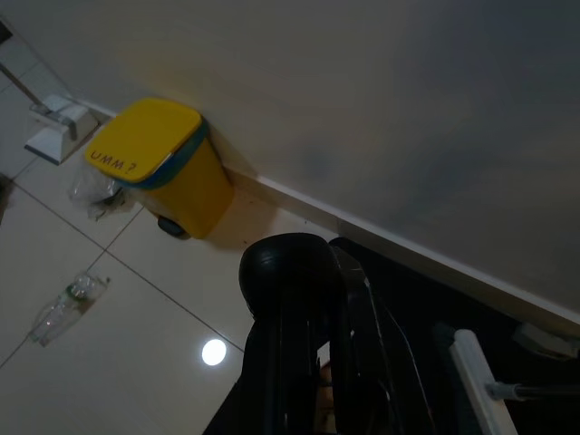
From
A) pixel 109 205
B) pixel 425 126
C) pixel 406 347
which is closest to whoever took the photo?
pixel 406 347

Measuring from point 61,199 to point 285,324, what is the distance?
1.191 meters

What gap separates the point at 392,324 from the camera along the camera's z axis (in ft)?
0.245

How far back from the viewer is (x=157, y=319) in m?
0.838

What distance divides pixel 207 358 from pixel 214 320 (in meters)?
0.080

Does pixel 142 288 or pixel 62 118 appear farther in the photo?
pixel 62 118

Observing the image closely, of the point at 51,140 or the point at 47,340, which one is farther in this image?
the point at 51,140

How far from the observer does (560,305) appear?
575 mm

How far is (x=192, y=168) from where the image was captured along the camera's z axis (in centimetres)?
77.5

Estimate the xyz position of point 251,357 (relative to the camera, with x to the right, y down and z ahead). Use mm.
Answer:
(-8, 27, 71)

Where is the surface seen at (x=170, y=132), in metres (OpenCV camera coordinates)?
(-0.245, -0.170, 0.734)

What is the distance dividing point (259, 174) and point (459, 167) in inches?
19.02

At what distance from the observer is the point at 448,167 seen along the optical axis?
0.460 metres

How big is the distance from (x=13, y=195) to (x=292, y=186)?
0.899 m

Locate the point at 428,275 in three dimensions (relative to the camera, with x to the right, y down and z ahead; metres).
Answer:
(0.267, 0.114, 0.722)

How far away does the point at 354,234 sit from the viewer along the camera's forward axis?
30.35 inches

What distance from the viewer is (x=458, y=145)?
423mm

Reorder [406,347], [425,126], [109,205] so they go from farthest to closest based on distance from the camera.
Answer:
[109,205] > [425,126] > [406,347]

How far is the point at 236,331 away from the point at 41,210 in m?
0.705

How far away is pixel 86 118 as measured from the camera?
1.143 m

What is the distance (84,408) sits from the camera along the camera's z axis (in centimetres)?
78.3

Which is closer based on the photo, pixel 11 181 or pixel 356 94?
pixel 356 94

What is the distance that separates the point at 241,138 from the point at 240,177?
156mm
